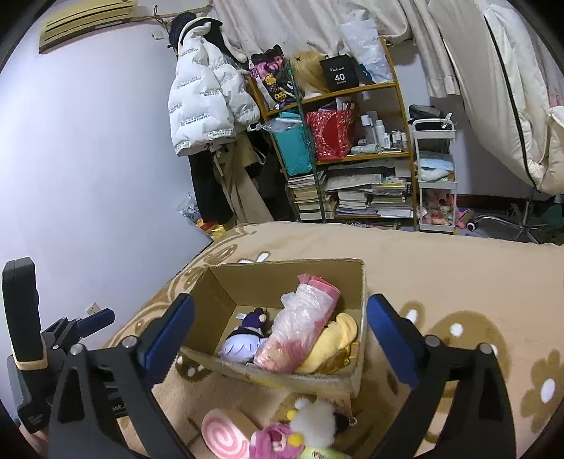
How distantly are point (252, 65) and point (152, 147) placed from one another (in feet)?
2.481

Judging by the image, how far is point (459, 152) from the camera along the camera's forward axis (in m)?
0.832

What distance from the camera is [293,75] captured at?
845mm

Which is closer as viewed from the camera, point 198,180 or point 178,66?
point 178,66

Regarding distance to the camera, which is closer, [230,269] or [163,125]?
[230,269]

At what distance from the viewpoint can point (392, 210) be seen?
3.330ft

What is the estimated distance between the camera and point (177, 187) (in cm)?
124.7

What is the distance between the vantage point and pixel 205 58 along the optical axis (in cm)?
78.1

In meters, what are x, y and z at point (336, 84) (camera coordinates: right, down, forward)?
(0.250, -0.674, 0.786)

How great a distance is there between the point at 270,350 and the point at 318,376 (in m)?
0.076

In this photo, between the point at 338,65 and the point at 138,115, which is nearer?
the point at 338,65

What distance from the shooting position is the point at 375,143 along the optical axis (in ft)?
3.055

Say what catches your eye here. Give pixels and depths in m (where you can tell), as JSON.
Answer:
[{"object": "bagged pink plush", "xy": [300, 327], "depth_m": 0.234}, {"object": "yellow plush", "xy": [335, 344], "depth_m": 0.236}, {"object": "swirl plush", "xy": [226, 436]}, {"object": "doll", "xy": [245, 341], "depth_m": 0.266}]

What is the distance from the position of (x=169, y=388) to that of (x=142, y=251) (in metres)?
1.058

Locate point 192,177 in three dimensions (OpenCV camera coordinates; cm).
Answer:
(-49.9, -32.1, 113.4)

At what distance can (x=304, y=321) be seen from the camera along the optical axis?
238 mm

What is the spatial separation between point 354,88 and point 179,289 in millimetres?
1010

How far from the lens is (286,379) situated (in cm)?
17.6
